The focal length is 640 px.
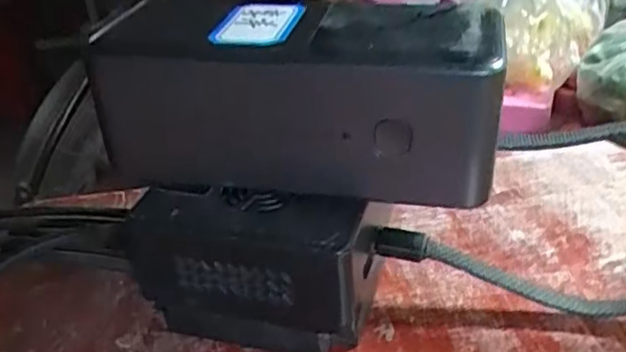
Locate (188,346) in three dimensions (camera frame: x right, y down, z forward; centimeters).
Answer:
(-4.4, 6.0, 22.1)

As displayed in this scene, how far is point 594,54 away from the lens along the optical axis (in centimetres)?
34.9

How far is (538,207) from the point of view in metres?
0.279

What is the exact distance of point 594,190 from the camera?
287 mm

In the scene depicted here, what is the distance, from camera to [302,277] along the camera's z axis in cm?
19.5

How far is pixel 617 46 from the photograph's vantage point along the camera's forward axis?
1.121 ft

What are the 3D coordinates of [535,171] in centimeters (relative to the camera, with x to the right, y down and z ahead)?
(10.5, -0.2, 30.1)

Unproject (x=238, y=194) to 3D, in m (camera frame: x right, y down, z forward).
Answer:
(-0.025, 0.006, 0.209)

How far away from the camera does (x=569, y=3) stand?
39.7 cm

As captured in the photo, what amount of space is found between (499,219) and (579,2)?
0.197 meters

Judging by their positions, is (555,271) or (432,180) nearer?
(432,180)

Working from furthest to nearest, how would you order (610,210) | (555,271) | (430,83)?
1. (610,210)
2. (555,271)
3. (430,83)

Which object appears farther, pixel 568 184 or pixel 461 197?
pixel 568 184

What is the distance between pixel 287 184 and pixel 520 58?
8.42 inches

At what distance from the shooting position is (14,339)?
230 mm

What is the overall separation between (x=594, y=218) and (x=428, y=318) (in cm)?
9.6

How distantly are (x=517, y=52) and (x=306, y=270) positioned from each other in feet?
0.737

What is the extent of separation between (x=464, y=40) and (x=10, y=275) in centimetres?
19.2

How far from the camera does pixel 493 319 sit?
225 millimetres

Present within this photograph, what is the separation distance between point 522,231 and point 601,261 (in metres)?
0.033

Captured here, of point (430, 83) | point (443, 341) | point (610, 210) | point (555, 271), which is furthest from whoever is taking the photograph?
point (610, 210)

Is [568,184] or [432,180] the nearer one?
[432,180]

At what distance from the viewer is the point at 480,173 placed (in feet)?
0.625
